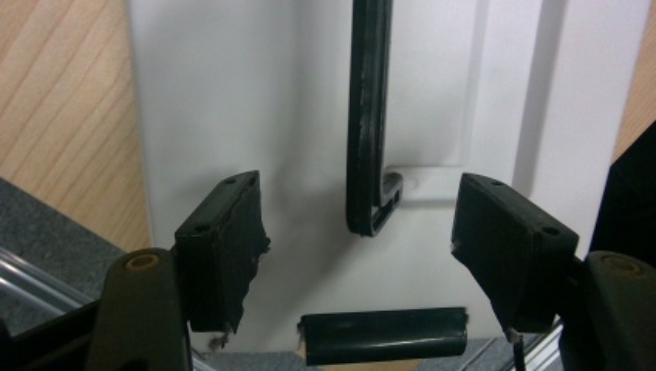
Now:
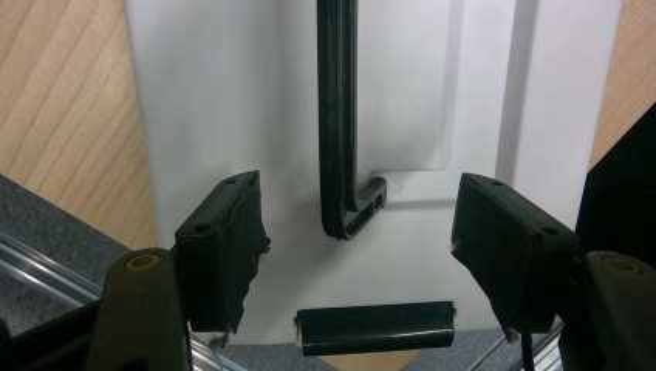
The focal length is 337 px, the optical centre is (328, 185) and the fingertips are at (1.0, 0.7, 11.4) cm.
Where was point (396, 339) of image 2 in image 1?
[405, 347]
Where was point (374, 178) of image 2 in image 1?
[390, 173]
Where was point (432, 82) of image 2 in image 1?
[456, 72]
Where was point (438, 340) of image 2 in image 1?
[449, 349]
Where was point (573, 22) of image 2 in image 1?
[602, 15]
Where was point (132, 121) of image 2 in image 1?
[124, 104]
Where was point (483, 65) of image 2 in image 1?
[508, 57]
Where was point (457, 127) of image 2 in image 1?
[477, 122]
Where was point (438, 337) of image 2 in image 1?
[449, 346]
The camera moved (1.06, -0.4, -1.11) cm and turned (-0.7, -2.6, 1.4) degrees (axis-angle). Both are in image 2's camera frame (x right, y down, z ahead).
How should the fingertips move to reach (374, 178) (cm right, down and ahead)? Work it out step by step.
Same point in image 1: (390, 173)
Lens distortion: small
With the camera's turn undone = (390, 173) rotated by (0.7, 2.6, -1.4) degrees = (406, 167)
Parallax in x = 406 - 374 = 32 px
Pixels from centre = 406 - 328 = 78 px
Depth = (focal length * move right - pixels from centre * move ahead) / parallax = (337 * 1.06 - 78 * (-1.11)) / 32 = (357.22 - (-86.58)) / 32 = 443.8 / 32 = 13.9 cm
Right of the camera = (x - centre x) * depth / focal length = (374 - 328) * 13.9 / 337 = 1.9 cm
Down from the camera = (y - centre y) * depth / focal length = (178 - 185) * 13.9 / 337 = -0.3 cm
Offset = (right, down, depth) - fingertips = (1.9, -0.3, 13.9) - (1.0, 0.7, 11.4) = (0.9, -1.0, 2.5) cm
Between the fingers? no
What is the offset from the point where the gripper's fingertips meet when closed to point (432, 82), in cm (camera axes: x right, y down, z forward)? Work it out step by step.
Same point in image 1: (456, 72)
Lens distortion: small
With the camera's turn undone = (456, 72) rotated by (0.7, 2.6, -1.4) degrees = (471, 62)
Parallax in x = 471 - 432 = 39 px
Pixels from centre = 471 - 328 = 143 px
Depth = (focal length * move right - pixels from centre * move ahead) / parallax = (337 * 1.06 - 143 * (-1.11)) / 39 = (357.22 - (-158.73)) / 39 = 515.95 / 39 = 13.2 cm
Right of the camera = (x - centre x) * depth / focal length = (432 - 328) * 13.2 / 337 = 4.1 cm
Down from the camera = (y - centre y) * depth / focal length = (82 - 185) * 13.2 / 337 = -4.0 cm
Offset = (right, down, depth) - fingertips = (4.1, -4.0, 13.2) - (1.0, 0.7, 11.4) = (3.1, -4.7, 1.8) cm
Between the fingers? no
